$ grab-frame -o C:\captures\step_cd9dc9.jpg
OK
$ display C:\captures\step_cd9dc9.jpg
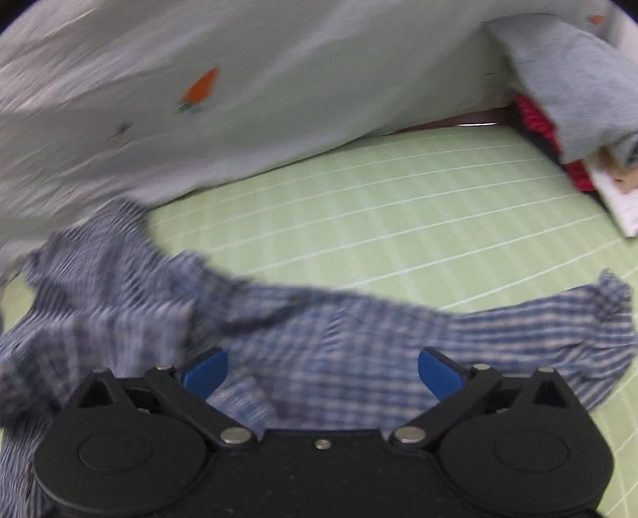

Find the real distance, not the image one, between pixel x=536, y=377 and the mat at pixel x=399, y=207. 256 millimeters
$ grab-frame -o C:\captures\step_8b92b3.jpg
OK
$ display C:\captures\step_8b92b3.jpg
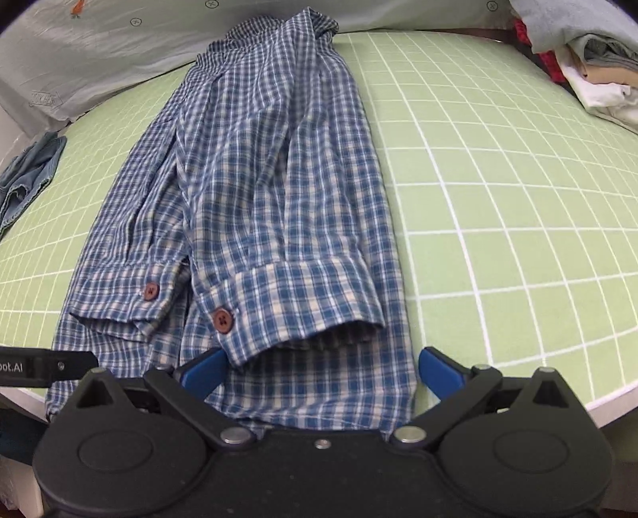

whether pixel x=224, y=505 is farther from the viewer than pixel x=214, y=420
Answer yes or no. No
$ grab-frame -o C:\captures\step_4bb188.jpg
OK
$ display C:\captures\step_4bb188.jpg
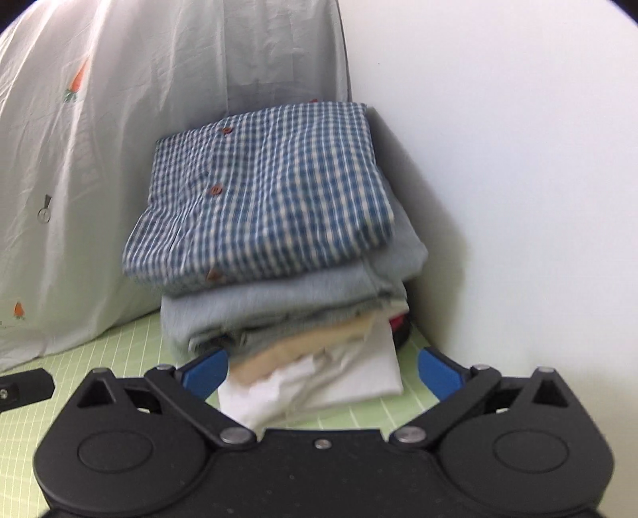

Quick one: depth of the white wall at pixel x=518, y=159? 149 millimeters
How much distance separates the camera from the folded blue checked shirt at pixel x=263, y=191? 235 millimeters
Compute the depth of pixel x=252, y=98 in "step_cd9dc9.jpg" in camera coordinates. 310 millimeters
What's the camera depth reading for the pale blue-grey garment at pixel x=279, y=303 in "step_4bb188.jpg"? 234 millimeters
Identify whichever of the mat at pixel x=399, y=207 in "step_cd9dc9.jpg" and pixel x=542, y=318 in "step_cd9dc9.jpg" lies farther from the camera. The mat at pixel x=399, y=207 in "step_cd9dc9.jpg"
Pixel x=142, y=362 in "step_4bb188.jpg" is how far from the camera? 411 millimeters
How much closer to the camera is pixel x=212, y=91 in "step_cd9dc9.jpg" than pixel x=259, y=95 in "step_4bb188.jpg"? 43 millimeters
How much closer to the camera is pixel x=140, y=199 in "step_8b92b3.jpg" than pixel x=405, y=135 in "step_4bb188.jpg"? 73 millimeters
